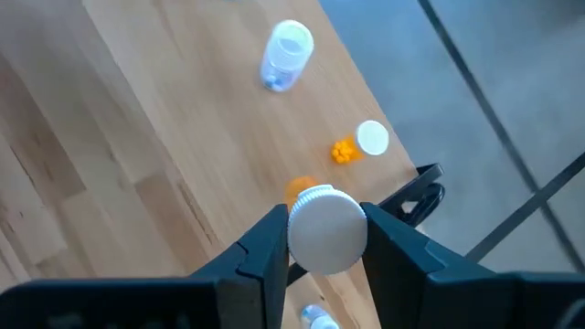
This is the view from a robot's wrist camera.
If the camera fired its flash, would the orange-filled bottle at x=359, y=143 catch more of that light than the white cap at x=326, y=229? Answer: No
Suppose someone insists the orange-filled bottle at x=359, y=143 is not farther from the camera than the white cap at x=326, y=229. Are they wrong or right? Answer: Wrong
